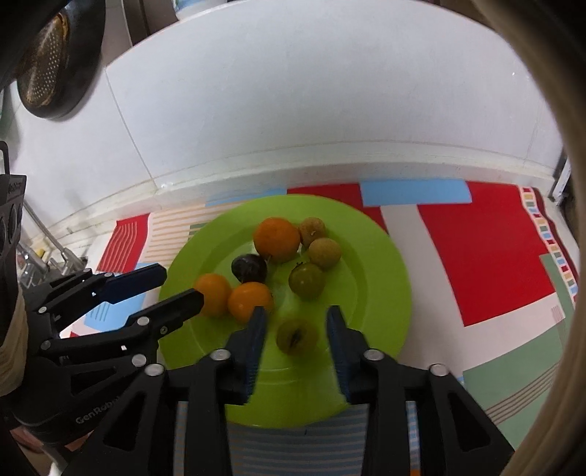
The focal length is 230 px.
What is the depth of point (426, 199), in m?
0.24
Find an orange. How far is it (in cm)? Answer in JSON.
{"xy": [212, 295], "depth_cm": 16.7}
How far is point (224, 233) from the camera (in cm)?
23.1
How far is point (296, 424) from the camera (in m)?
0.11
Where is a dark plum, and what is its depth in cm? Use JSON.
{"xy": [249, 268], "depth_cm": 18.2}
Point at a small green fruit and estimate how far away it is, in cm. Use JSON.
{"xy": [296, 336], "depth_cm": 14.6}
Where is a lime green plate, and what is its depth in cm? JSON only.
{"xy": [381, 256], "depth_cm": 18.3}
